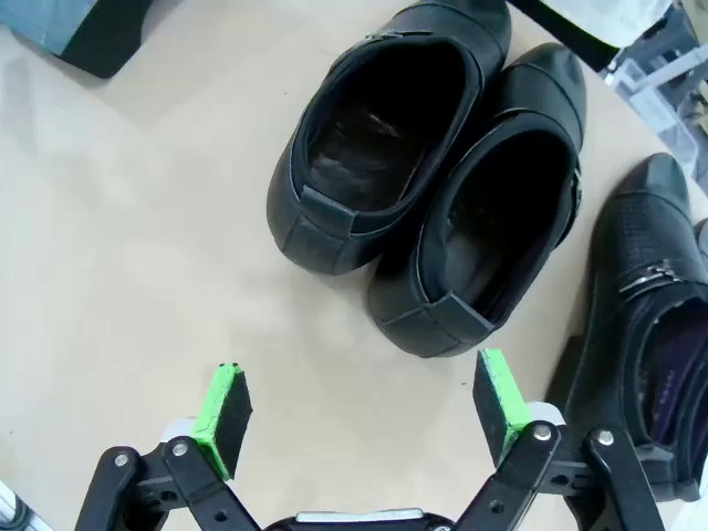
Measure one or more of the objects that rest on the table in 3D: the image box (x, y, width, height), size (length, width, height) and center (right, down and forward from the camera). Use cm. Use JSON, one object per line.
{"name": "black leather shoe", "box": [368, 43, 217, 314], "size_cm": [26.0, 6.8, 10.2], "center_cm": [9.8, -6.5, 22.0]}

